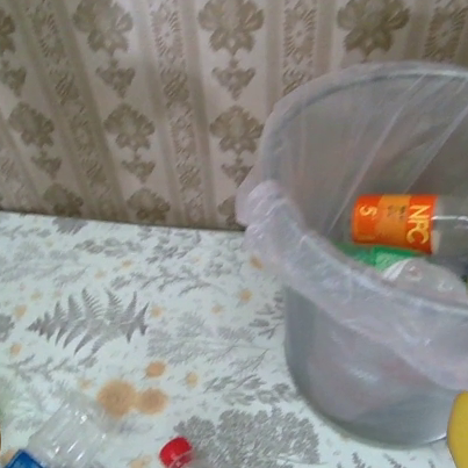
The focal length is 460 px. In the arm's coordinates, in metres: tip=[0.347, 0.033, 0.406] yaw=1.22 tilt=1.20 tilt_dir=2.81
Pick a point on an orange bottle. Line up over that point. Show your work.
Orange bottle: pixel (412, 222)
Where the gripper would land: below the picture
Offset right in the picture ≈ 0.168 m
Offset up in the picture ≈ 0.266 m
Picture right, in the arm's axes = (cos(yaw), sin(yaw)) = (cos(1.22), sin(1.22)) = (0.344, 0.939)
Picture up, in the arm's axes = (-sin(yaw), cos(yaw)) = (-0.939, 0.344)
Move = offset right × picture right + offset up × picture up = 0.168 × (0.344, 0.939) + 0.266 × (-0.939, 0.344) = (-0.192, 0.249) m
Goal = tip + move = (0.347, 0.033) + (-0.192, 0.249) = (0.155, 0.282) m
Length of the move = √((-0.192)² + 0.249²) = 0.314 m
Already lined up (within 0.02 m)? 0.314 ≥ 0.02, so no
